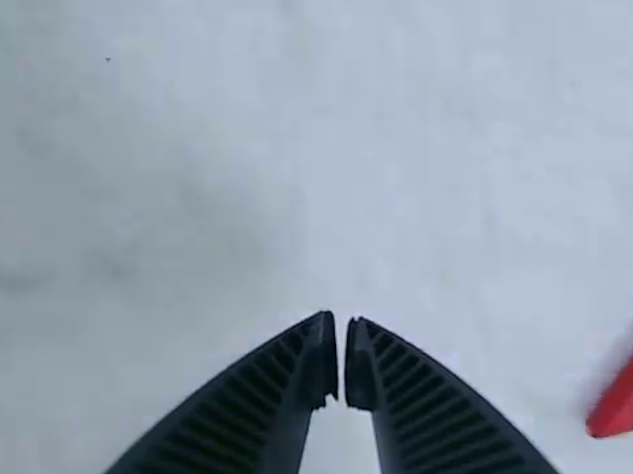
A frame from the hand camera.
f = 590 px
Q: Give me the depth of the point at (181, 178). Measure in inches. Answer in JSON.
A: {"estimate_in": 6.1}
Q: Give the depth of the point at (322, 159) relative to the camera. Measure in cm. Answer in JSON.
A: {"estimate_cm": 15.0}
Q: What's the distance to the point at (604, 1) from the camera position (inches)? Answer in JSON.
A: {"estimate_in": 5.4}
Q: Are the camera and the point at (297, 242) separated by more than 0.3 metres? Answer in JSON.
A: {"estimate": false}
